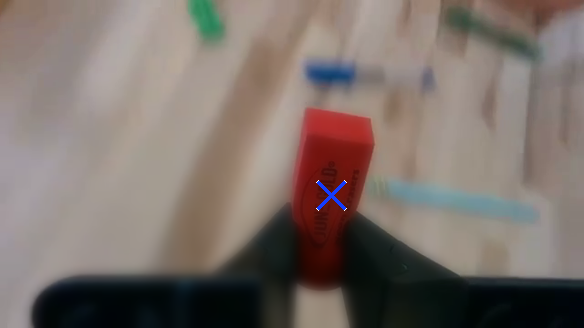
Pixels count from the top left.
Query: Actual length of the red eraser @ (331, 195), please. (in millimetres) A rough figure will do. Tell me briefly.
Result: It measures roughly 53 mm.
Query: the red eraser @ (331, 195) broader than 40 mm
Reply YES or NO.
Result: NO
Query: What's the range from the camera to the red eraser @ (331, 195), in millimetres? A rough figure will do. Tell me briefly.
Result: The camera is 81 mm from the red eraser @ (331, 195).
